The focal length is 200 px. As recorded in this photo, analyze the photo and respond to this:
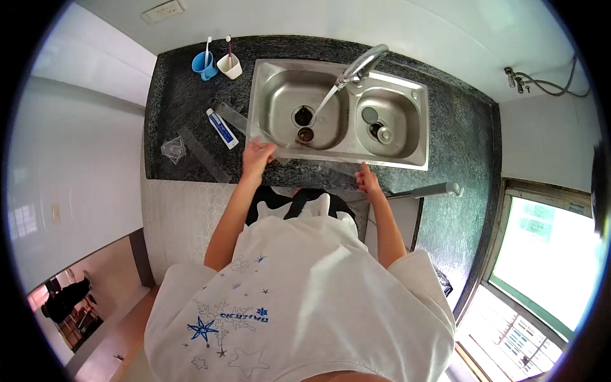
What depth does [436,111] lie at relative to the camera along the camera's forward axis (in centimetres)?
70.2

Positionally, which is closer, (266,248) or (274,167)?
(266,248)

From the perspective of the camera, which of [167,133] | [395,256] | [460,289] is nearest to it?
[395,256]

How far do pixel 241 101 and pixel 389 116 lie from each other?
0.668m

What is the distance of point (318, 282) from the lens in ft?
0.906

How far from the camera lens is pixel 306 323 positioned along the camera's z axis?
196mm

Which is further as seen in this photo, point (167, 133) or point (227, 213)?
point (167, 133)

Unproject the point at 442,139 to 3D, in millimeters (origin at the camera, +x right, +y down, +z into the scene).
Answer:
(616, -230, 722)

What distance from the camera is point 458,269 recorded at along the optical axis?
837 millimetres

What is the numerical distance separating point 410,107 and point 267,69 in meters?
0.661

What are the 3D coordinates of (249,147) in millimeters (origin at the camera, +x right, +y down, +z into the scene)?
(-166, -121, 535)

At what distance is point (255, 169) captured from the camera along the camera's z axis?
0.503 m

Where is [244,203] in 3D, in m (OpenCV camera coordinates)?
(-0.161, 0.035, 0.479)

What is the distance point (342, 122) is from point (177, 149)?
27.87 inches

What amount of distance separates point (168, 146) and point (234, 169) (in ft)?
1.082

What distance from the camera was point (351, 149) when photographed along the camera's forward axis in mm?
721

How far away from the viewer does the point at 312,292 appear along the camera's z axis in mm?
254

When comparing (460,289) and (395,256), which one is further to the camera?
(460,289)

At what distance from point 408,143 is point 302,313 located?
875mm

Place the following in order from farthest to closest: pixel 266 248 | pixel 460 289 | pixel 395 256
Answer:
1. pixel 460 289
2. pixel 395 256
3. pixel 266 248

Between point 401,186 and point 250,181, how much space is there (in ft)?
1.916

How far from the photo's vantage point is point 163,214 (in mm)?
1448

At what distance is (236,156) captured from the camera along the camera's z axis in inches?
26.87
